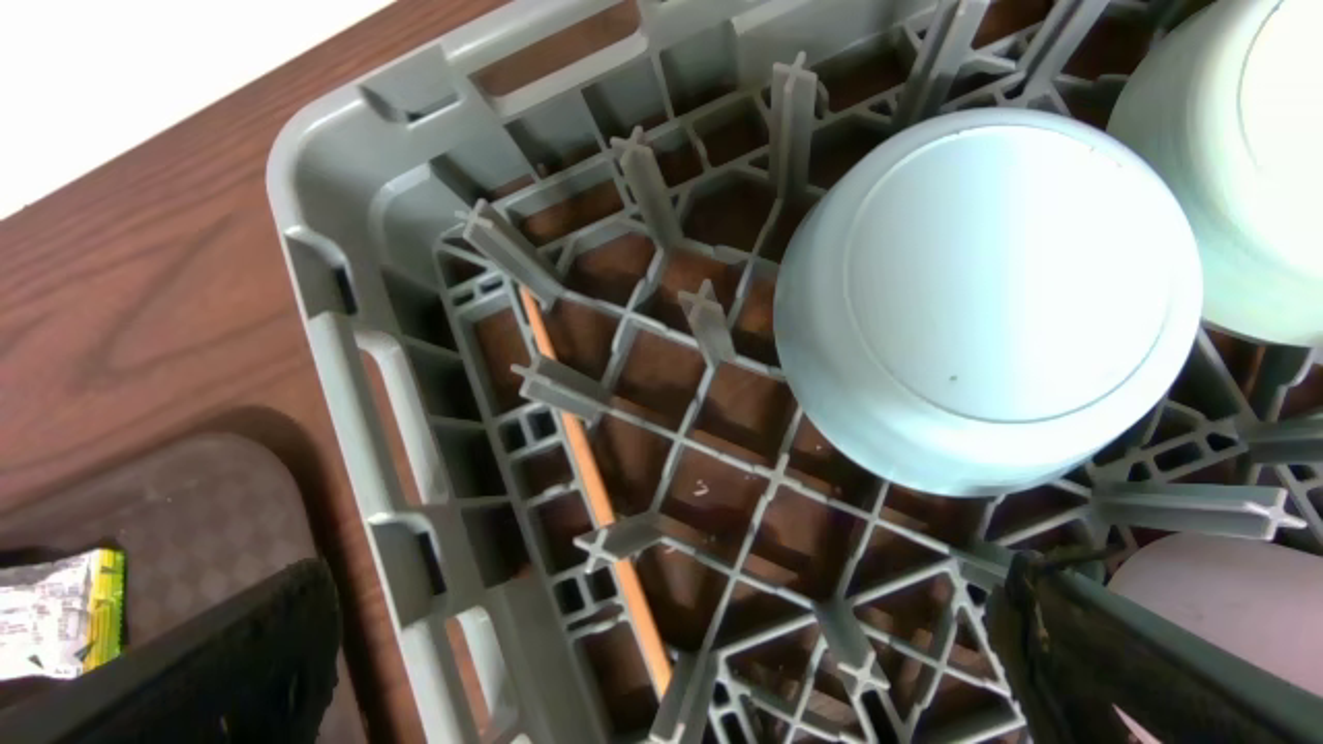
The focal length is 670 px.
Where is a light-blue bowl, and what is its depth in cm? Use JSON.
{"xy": [989, 300], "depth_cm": 17.5}
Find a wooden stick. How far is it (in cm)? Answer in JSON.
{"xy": [600, 497], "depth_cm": 25.6}
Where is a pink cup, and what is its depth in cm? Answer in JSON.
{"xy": [1220, 590], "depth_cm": 18.5}
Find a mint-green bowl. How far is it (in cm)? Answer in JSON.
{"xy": [1272, 168], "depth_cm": 17.2}
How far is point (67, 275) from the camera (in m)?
0.345
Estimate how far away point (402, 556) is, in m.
0.194
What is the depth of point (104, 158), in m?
0.350
